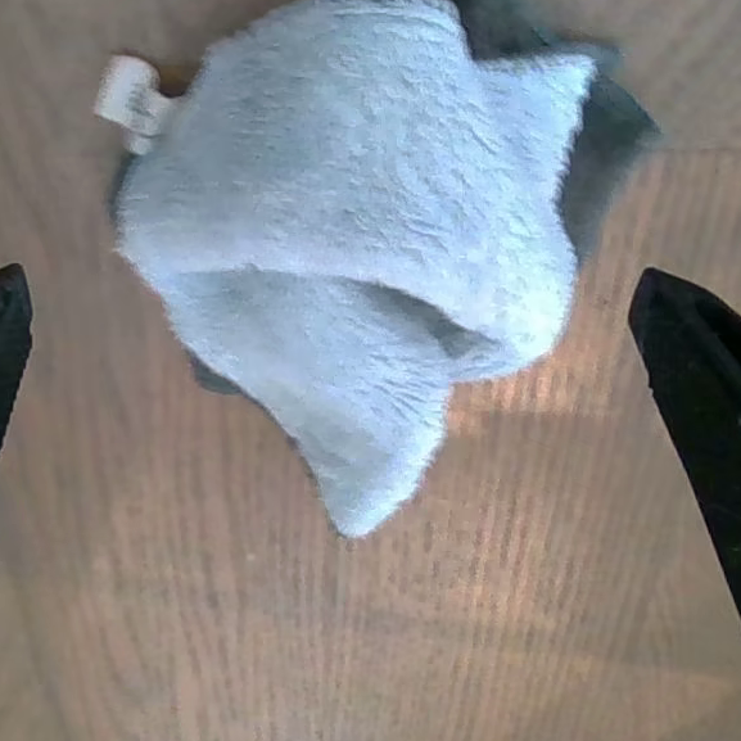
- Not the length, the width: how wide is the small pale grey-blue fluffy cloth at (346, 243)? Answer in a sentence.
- To fit around the small pale grey-blue fluffy cloth at (346, 243), the fingers should spread 10.5cm.
